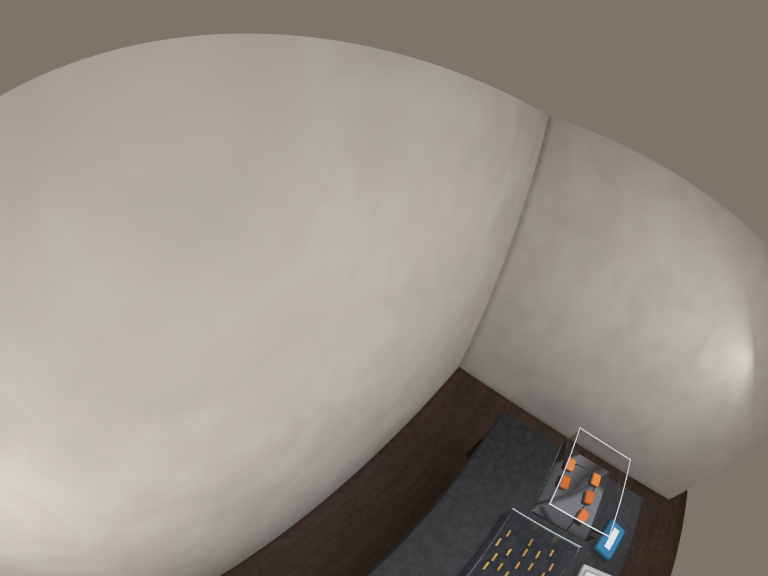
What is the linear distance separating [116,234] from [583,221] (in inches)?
84.66

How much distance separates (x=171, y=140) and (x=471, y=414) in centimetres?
286.3

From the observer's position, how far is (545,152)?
1.547 metres

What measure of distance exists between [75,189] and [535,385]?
298.8 centimetres

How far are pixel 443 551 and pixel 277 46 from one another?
191.4 cm

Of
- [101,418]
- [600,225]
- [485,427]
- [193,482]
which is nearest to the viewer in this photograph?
[101,418]

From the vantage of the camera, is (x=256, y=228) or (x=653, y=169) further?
(x=653, y=169)

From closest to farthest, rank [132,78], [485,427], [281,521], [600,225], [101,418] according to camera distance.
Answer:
1. [132,78]
2. [101,418]
3. [281,521]
4. [600,225]
5. [485,427]

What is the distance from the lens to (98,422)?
296mm

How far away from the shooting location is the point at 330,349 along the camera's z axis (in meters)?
0.797

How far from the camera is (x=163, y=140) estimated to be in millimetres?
251

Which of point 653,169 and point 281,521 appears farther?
point 281,521

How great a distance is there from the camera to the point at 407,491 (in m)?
1.894

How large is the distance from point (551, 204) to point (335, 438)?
1.917 metres

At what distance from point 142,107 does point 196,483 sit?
2.952 ft

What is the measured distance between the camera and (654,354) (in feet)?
4.735

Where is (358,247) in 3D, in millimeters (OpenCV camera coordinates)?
(-60, -95, 671)

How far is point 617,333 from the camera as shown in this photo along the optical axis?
1.639 metres

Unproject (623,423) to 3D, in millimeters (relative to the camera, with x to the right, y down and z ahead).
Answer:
(2160, 1222, 1769)

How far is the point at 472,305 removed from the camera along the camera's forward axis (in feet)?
6.373

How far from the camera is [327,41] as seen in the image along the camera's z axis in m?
0.333

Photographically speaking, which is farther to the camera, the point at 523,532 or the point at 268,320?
the point at 523,532

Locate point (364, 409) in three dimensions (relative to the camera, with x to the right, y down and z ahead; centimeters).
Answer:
(-9.3, 57.9, 129.3)
